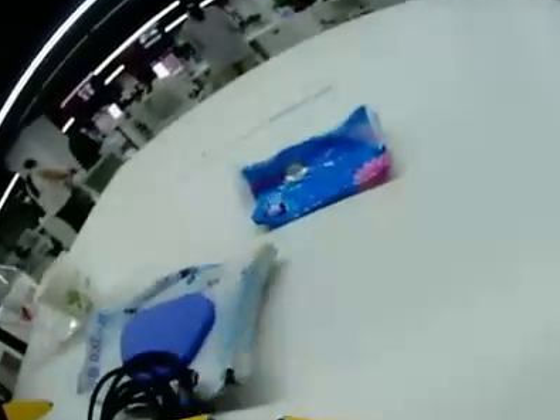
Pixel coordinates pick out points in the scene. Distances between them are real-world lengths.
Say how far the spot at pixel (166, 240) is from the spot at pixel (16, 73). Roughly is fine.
Roughly 4306 mm in a straight line.
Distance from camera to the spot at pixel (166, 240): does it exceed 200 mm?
yes
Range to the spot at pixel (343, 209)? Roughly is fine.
That's 225 mm.
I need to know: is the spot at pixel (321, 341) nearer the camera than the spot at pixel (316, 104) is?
yes
